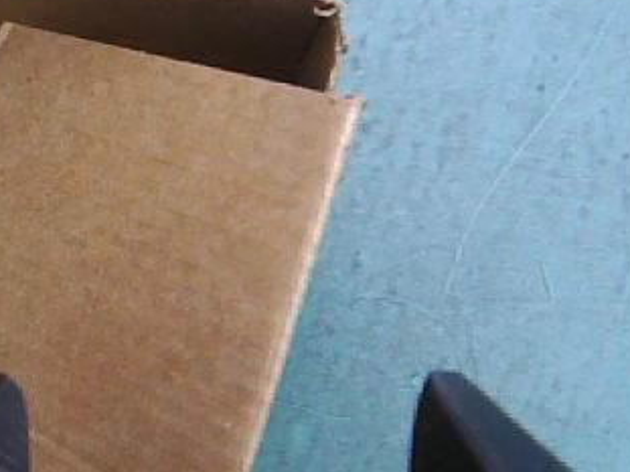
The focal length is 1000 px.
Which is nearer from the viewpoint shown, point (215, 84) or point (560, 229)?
point (215, 84)

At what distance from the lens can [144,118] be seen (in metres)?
0.200

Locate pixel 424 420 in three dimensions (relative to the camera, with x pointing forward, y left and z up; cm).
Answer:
(11.6, -1.2, -2.1)

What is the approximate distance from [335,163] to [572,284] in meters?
0.139

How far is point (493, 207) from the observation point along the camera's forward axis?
29.8 cm

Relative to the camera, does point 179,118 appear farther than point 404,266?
No

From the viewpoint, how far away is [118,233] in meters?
0.200

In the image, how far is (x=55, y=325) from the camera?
20.4 centimetres

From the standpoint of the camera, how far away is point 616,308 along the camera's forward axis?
0.994ft

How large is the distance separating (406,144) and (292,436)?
0.090 meters

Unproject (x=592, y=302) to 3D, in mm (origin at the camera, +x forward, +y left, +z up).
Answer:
(302, -79, -19)

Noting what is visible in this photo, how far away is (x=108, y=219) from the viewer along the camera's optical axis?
201mm

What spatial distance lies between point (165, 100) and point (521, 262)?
13.9 cm

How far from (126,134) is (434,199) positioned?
12.0 cm

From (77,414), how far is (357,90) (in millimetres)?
135

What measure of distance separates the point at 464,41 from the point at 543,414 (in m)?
0.110

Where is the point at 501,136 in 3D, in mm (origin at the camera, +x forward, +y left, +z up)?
(298, -54, 29)

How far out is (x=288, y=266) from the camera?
0.185 metres

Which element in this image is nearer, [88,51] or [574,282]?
[88,51]

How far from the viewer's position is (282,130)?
0.188 meters

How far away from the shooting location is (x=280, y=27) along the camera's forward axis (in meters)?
0.207
